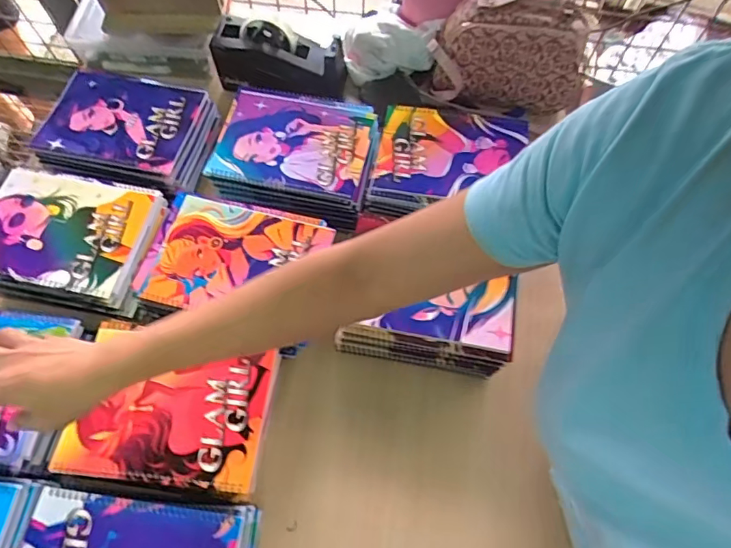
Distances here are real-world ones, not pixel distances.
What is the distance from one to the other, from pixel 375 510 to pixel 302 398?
15.3 centimetres

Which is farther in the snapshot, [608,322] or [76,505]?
[76,505]

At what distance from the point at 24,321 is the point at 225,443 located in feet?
0.896

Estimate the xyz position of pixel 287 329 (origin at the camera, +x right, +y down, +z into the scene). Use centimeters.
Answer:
(-6.6, 4.6, 40.7)

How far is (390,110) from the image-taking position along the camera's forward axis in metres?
0.721

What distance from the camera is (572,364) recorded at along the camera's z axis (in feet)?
0.921

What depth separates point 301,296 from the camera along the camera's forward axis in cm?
39.5

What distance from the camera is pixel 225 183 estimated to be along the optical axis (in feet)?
2.190

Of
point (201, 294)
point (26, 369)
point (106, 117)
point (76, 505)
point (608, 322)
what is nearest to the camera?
point (608, 322)

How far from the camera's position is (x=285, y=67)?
2.595 ft

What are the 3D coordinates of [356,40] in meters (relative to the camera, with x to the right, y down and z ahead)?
(-0.015, -0.405, 0.840)

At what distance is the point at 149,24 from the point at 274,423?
710mm

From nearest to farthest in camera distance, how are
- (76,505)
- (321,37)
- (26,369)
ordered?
(26,369), (76,505), (321,37)

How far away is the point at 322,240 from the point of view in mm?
608

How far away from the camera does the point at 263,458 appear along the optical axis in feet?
1.833

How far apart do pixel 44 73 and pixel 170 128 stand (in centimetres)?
76.4

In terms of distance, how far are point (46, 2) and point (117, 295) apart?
797 millimetres

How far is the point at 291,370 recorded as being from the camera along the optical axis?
23.47 inches

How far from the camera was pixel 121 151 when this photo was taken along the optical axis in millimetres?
656

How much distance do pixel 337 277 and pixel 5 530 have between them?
1.338 ft

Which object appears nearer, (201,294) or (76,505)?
(76,505)

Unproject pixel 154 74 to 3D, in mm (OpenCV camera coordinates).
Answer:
(-383, -361, 877)

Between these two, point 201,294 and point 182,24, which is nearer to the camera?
point 201,294
